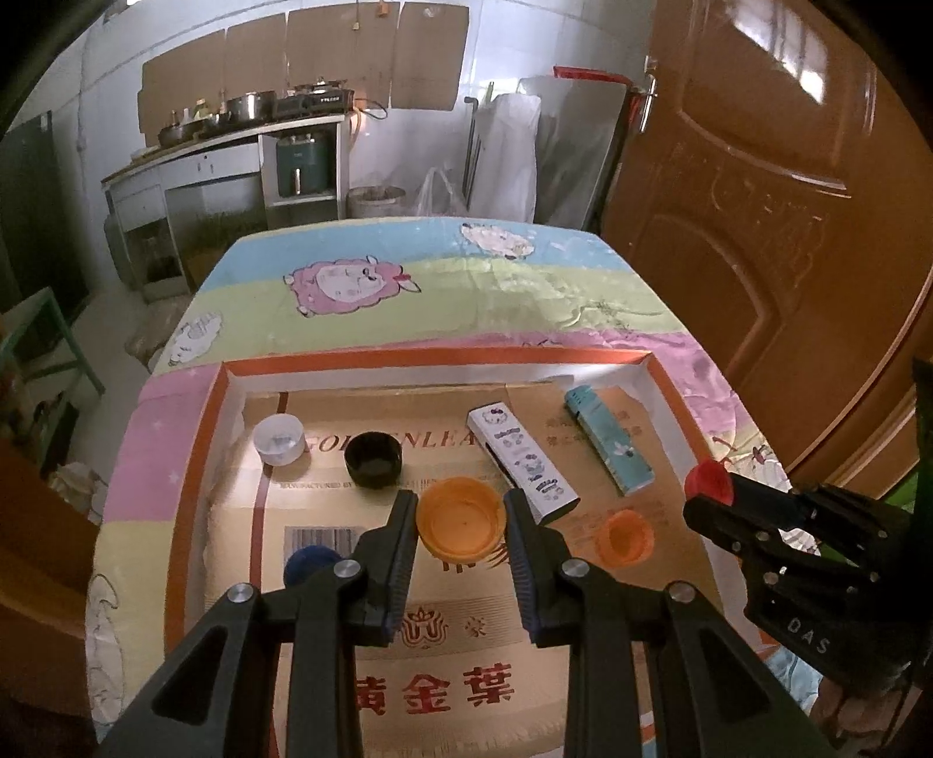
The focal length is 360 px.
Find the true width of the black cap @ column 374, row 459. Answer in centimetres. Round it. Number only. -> 3
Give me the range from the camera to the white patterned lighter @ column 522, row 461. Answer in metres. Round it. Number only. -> 0.18
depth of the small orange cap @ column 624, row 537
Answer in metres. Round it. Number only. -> 0.16
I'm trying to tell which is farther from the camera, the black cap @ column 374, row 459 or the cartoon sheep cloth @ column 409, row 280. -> cartoon sheep cloth
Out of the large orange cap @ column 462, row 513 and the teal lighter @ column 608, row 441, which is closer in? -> large orange cap
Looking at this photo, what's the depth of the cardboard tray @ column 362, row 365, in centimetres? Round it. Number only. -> 21
